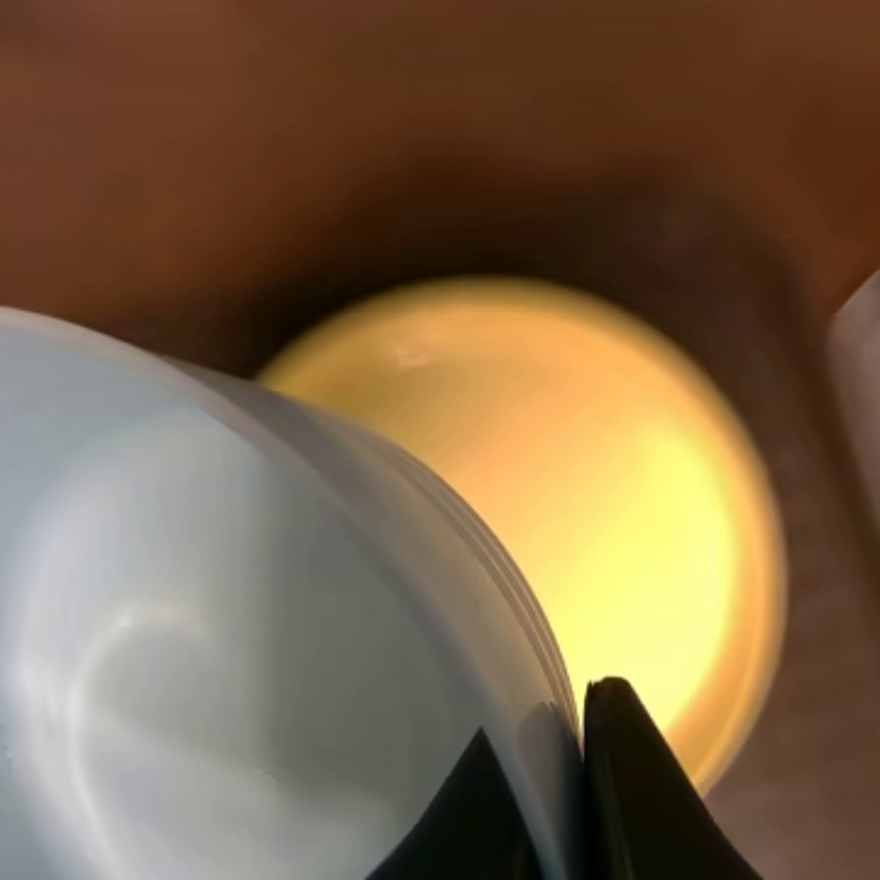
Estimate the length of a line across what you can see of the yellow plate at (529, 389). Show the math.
Physical size ≈ 18.6 cm
Edges: (398, 292), (770, 670)
Size in pixels = √((770 - 398)² + (670 - 292)²) = 530 px
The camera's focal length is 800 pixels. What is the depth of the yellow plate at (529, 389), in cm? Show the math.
Distance from the camera = focal length × physical size / size in pixels = 800 × 18.6 / 530 = 28.1 cm
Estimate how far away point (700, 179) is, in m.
0.312
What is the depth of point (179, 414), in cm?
12.5
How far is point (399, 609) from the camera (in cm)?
13.0
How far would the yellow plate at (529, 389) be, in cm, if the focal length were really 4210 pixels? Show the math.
Distance from the camera = focal length × physical size / size in pixels = 4210 × 18.6 / 530 = 147.7 cm
